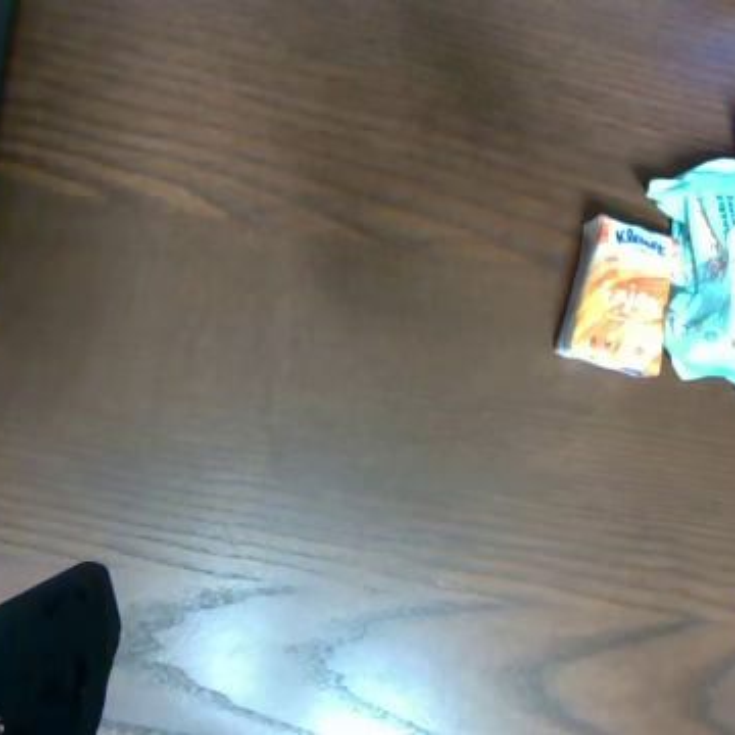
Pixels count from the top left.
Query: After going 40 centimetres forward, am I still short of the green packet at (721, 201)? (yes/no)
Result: No.
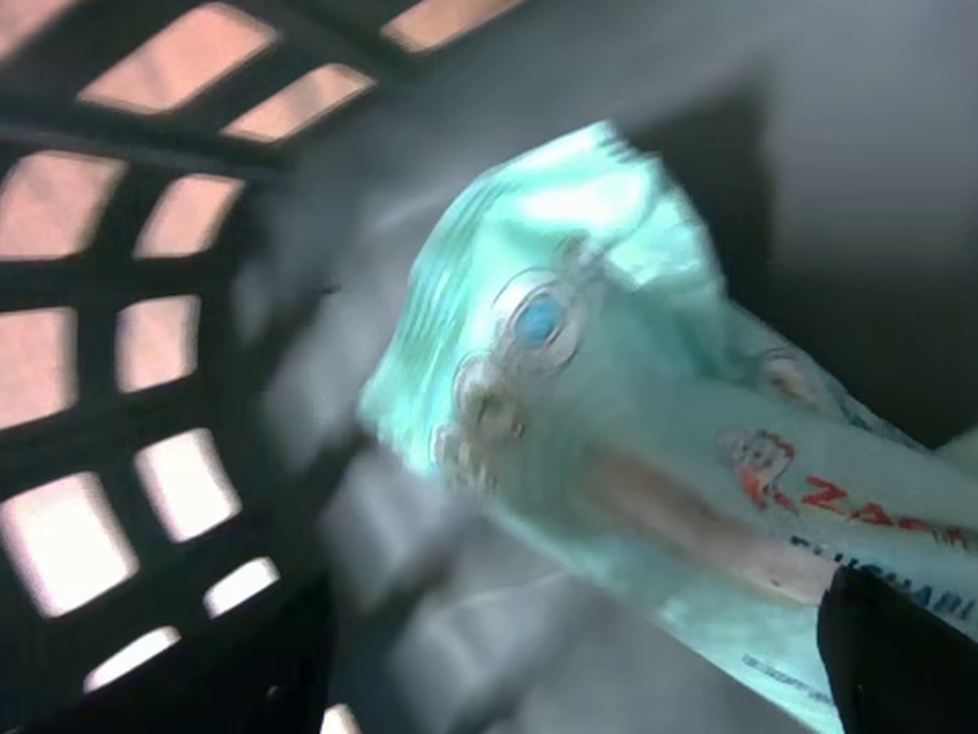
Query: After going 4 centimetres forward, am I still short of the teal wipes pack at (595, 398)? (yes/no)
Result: No.
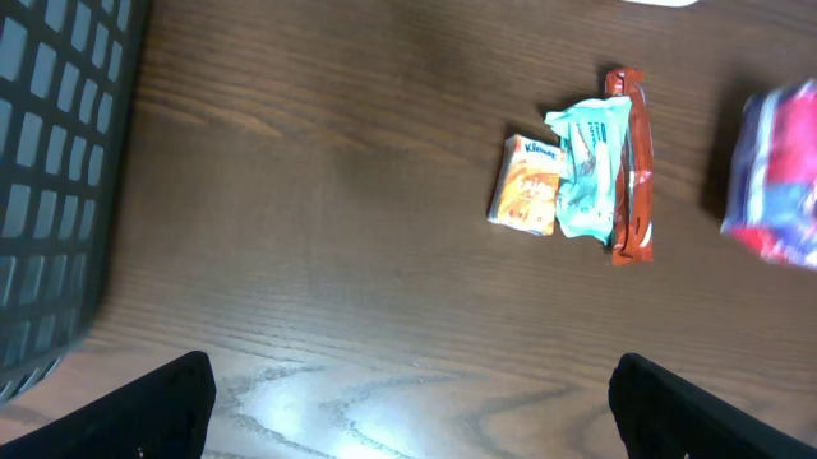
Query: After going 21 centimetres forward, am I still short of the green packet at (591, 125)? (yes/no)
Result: Yes.
